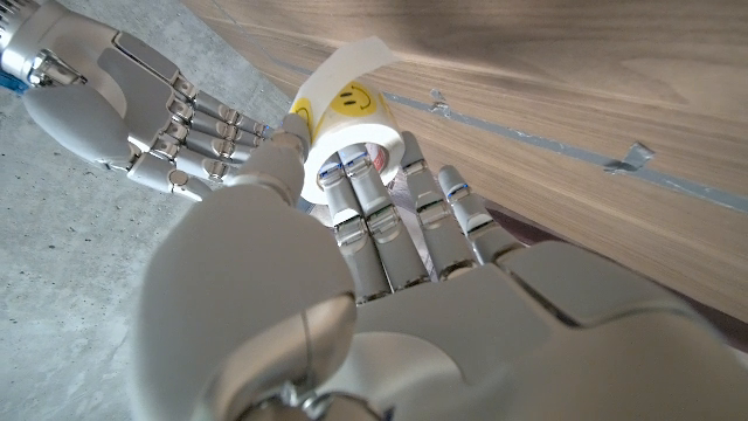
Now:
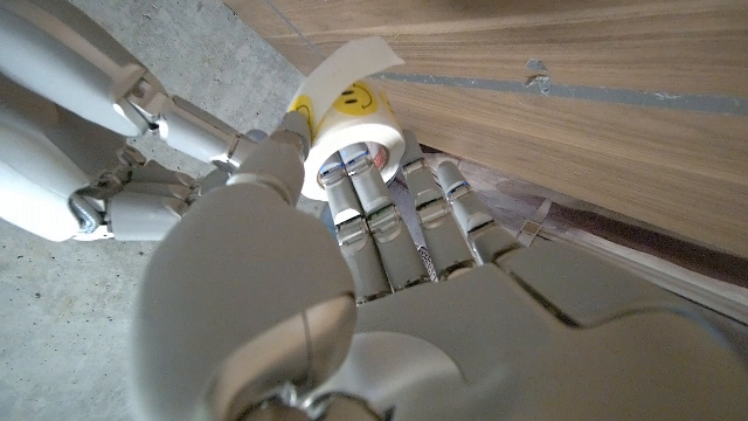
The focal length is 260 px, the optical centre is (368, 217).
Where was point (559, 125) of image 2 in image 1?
[463, 144]
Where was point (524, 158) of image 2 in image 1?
[445, 165]
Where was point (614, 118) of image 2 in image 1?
[497, 145]
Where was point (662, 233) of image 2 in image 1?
[545, 233]
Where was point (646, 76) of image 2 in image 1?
[509, 119]
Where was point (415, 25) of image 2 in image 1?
[339, 42]
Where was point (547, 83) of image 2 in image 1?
[448, 111]
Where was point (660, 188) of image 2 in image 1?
[537, 200]
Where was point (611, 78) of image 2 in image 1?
[489, 116]
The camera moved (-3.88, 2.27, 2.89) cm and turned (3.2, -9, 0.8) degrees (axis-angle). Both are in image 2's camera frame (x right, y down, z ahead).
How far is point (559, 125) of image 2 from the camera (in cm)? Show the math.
In image 1: (463, 144)
Lens distortion: small, but non-square pixels can throw off triangulation
Depth: about 29.0 cm
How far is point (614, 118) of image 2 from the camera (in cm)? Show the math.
In image 1: (497, 145)
Lens distortion: small, but non-square pixels can throw off triangulation
Depth: about 23.9 cm
